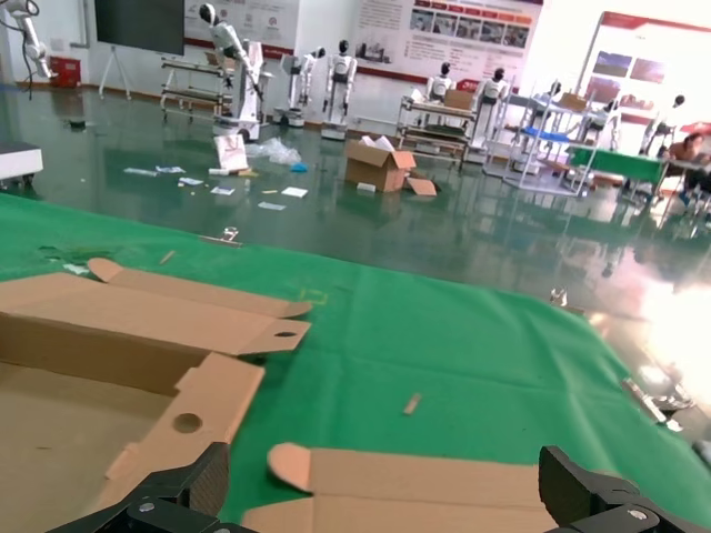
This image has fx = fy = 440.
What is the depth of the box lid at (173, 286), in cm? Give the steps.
True span ≈ 28.9 cm
Edge pixels: (89, 268), (302, 314)
Span in pixels = √((302 − 89)² + (314 − 268)²) = 218 px
Depth = focal length × true span / span in pixels = 440 × 28.9 / 218 = 58.3 cm
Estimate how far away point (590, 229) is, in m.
4.13
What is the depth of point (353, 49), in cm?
566.3
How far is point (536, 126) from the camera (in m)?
5.17
